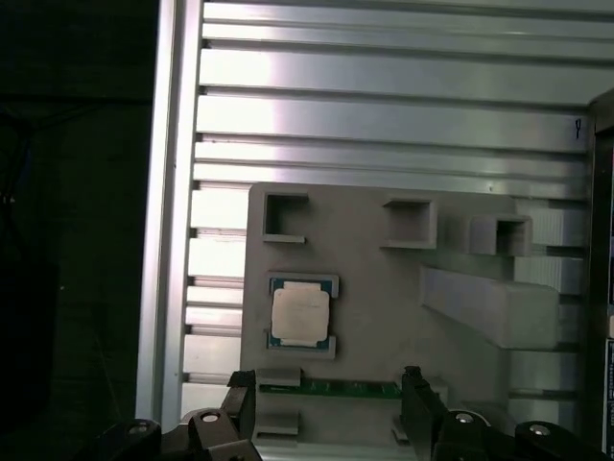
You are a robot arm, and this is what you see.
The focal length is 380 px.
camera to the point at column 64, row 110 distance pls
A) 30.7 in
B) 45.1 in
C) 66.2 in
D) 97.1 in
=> B
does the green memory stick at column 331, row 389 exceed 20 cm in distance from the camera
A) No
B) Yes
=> B
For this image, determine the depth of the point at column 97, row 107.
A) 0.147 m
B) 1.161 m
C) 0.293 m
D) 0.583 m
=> B
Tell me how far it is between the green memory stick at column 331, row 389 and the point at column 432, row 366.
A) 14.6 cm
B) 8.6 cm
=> B
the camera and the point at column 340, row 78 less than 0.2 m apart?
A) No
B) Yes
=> A
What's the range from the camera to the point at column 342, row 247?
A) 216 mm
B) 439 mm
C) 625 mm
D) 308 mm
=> D
